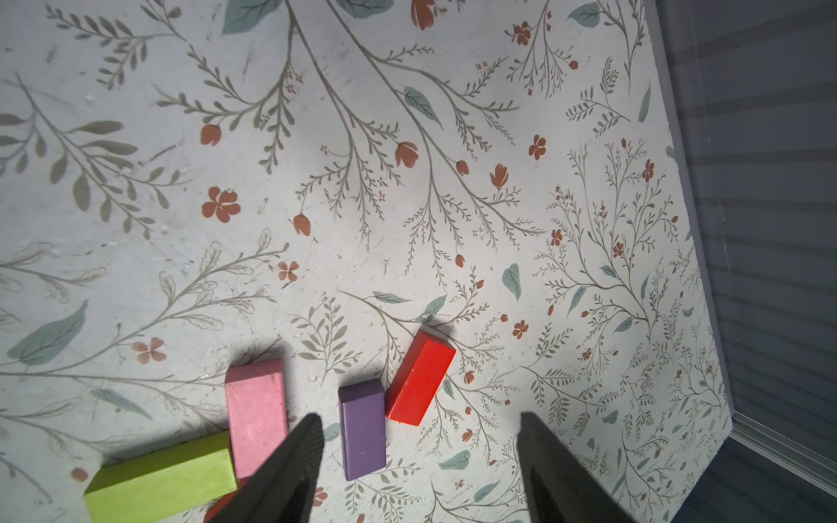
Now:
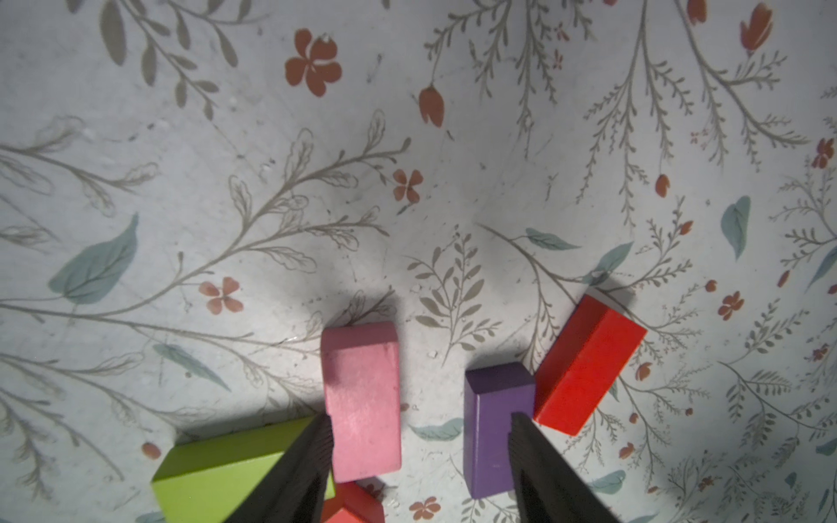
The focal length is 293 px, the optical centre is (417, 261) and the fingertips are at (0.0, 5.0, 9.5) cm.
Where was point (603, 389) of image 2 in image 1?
[432, 392]
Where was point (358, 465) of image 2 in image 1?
[254, 462]
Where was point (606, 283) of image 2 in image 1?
[433, 321]
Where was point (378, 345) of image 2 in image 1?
[267, 375]
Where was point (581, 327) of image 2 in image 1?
[414, 351]
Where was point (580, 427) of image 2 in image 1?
[421, 419]
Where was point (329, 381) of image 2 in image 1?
[231, 403]
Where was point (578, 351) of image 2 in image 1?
[411, 367]
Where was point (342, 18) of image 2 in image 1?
[241, 180]
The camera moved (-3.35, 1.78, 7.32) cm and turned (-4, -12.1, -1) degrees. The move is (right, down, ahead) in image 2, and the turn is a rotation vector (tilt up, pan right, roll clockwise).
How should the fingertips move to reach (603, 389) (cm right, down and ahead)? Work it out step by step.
Match in image 1: (432, 392)
Lens distortion: small
Corrected for the turn = (432, 392) rotated by (4, 12.1, 1) degrees = (492, 373)
Shift in x = 492 − 603 = -111 px
Pixels from centre = 492 − 417 = 75 px
Depth = (focal length × move right − pixels from centre × move ahead) ÷ shift = (293 × (-3.35) − 75 × 7.32) ÷ (-111) = (-981.55 − 549) ÷ (-111) = -1530.55 ÷ (-111) = 13.8 cm
Right of the camera ≈ 8.7 cm
Down from the camera ≈ 5.7 cm
From the fingertips = (right, down, depth) − fingertips = (8.7, 5.7, 13.8) − (0.0, 5.0, 9.5) = (8.7, 0.7, 4.3) cm
Between the fingers? no
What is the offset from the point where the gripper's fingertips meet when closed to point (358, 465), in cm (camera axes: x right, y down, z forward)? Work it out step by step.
Match in image 1: (254, 462)
Lens distortion: small
Corrected for the turn = (254, 462) rotated by (4, 12.1, 1) degrees = (329, 416)
Shift in y = 416 − 465 = -49 px
Pixels from centre = 416 − 261 = 155 px
Depth = (focal length × move down − pixels from centre × move ahead) ÷ shift = (293 × 1.78 − 155 × 7.32) ÷ (-49) = (521.54 − 1134.6) ÷ (-49) = -613.06 ÷ (-49) = 12.5 cm
Right of the camera ≈ -2.5 cm
Down from the camera ≈ 8.2 cm
From the fingertips = (right, down, depth) − fingertips = (-2.5, 8.2, 12.5) − (0.0, 5.0, 9.5) = (-2.5, 3.2, 3.0) cm
Between the fingers? no
